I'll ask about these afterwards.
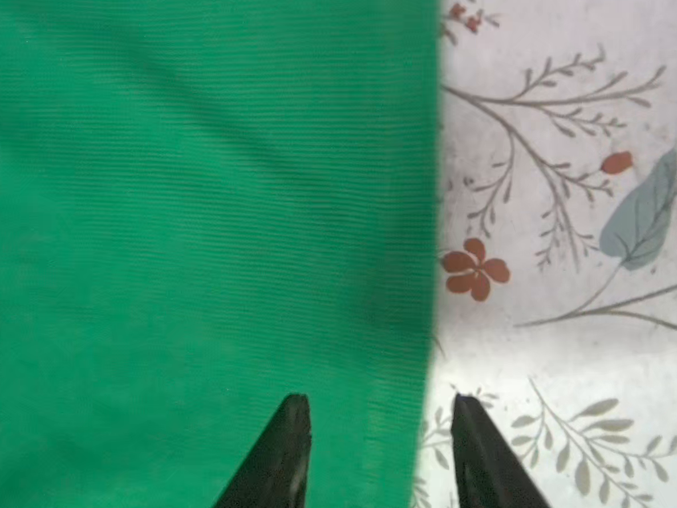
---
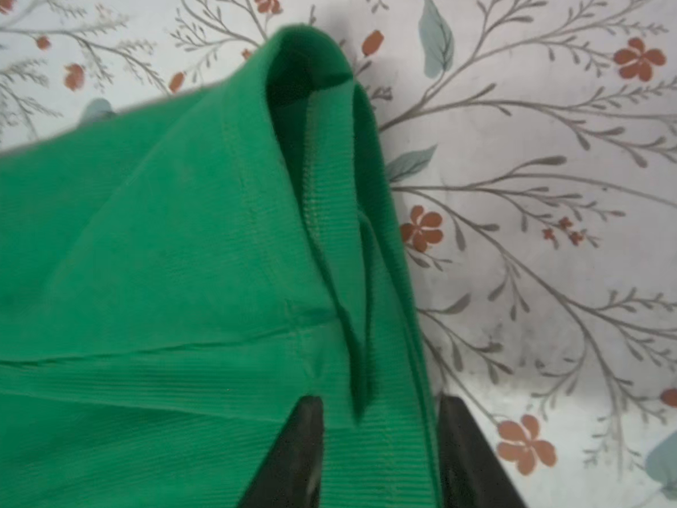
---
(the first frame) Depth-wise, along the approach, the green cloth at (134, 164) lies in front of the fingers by 0.047 m.
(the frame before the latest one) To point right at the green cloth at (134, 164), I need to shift 0.073 m left and 0.045 m up.
